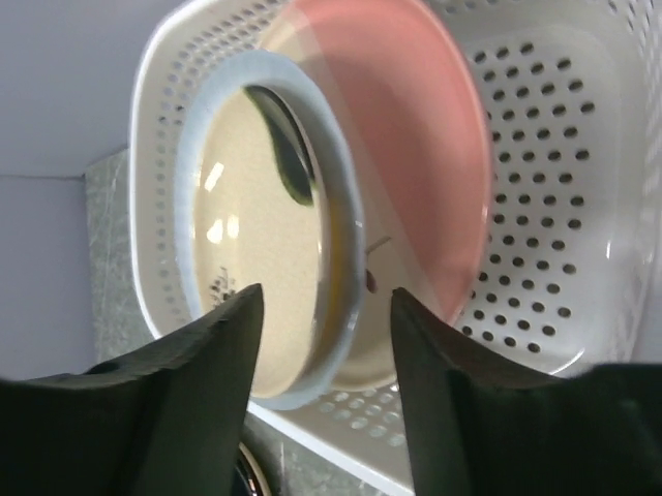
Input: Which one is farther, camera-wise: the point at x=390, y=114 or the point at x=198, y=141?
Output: The point at x=198, y=141.
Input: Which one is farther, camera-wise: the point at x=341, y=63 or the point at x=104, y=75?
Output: The point at x=104, y=75.
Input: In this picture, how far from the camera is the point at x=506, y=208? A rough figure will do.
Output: 21 centimetres.
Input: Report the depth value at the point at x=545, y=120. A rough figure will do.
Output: 20 centimetres.
